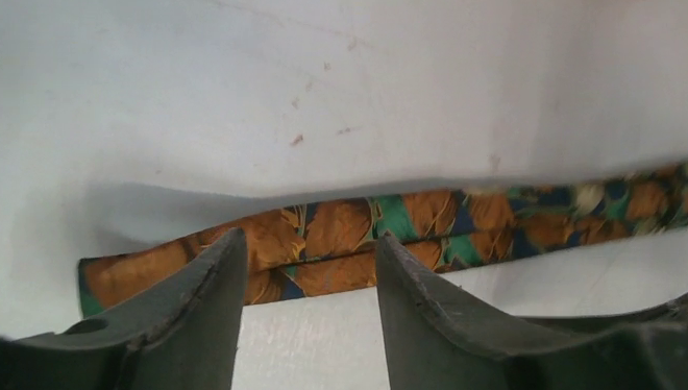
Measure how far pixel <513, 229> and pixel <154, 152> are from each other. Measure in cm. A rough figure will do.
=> 24
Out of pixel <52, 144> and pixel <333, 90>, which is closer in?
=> pixel <52, 144>
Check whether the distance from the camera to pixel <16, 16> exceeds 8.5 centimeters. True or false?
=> true
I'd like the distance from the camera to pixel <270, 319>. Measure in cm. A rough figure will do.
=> 26
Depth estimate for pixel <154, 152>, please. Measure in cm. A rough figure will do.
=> 21
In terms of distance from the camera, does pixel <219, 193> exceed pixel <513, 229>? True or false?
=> false
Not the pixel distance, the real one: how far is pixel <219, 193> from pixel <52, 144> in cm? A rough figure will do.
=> 8
